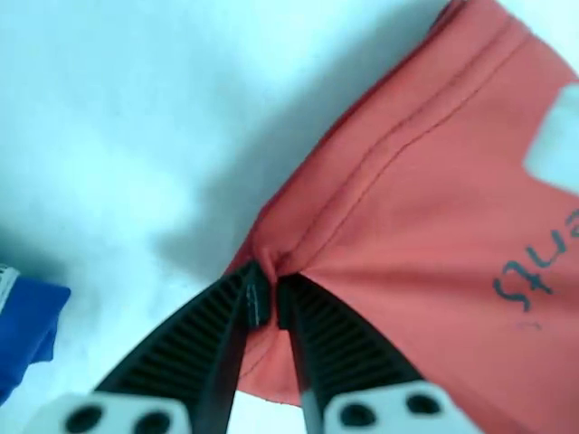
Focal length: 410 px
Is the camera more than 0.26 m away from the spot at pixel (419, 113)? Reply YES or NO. NO
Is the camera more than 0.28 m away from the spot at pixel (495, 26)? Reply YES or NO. NO
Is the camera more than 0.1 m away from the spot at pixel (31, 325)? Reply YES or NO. YES
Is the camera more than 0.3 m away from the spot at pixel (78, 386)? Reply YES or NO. NO
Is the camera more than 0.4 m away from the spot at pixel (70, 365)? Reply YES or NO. NO
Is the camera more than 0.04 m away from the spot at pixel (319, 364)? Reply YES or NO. YES
